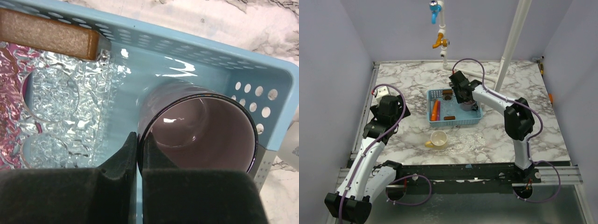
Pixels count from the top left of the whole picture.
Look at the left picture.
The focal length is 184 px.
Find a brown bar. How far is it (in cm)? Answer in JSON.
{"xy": [46, 32], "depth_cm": 10.9}
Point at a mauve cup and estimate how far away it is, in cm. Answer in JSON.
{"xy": [205, 131], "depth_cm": 20.1}
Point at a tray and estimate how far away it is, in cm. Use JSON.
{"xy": [186, 44], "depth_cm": 11.9}
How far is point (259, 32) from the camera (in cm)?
19.8
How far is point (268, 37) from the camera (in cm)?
20.0
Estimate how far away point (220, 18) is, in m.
0.190
